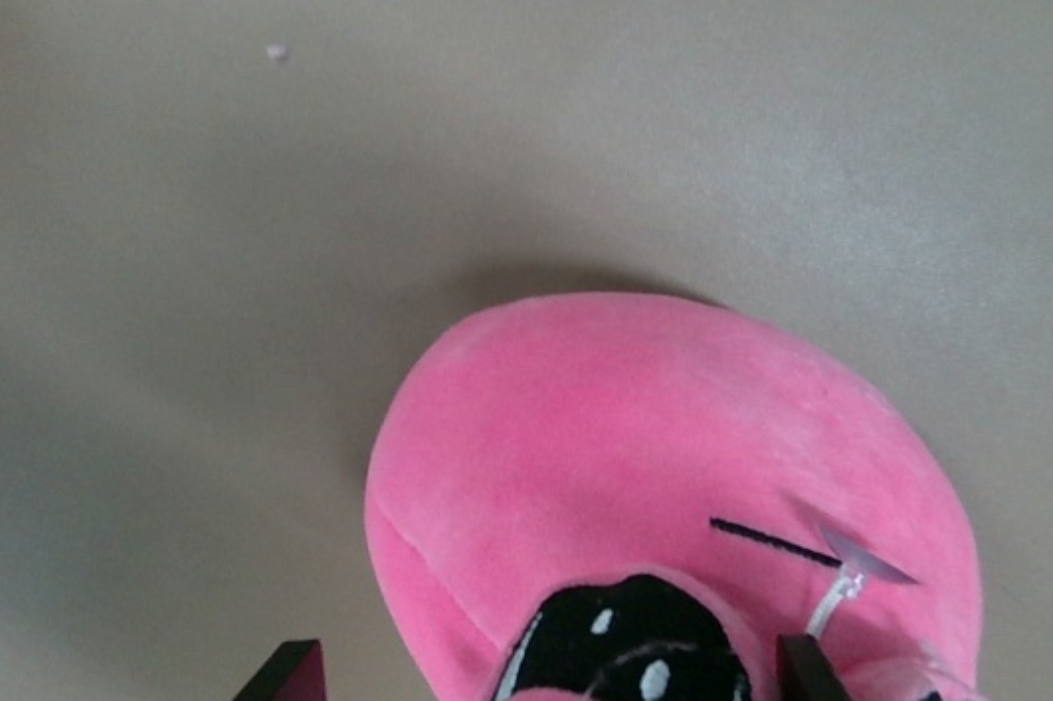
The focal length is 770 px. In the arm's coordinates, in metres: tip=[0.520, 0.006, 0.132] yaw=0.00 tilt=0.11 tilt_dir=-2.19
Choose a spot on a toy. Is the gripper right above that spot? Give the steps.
Toy: pixel (626, 490)
Where the gripper would land: (592, 463)
Error right in the picture ≈ 0.015 m
Error up in the picture ≈ 0.028 m, ignoring height (the point only appears below the landing spot because of the viewpoint)
Picture right, in the arm's axes = (cos(yaw), sin(yaw)) = (cos(0.00), sin(0.00)) = (1.000, 0.000)
Picture up, in the arm's axes = (-sin(yaw), cos(yaw)) = (0.000, 1.000)
Move = error right · picture right + error up · picture up = 0.015 · (1.000, 0.000) + 0.028 · (0.000, 1.000) = (0.015, 0.028) m
Goal = tip + move = (0.520, 0.006) + (0.015, 0.028) = (0.535, 0.034) m
Distance to move = √(0.015² + 0.028²) = 0.032 m
Lined up (within 0.02 m)? 0.032 ≥ 0.02, so no
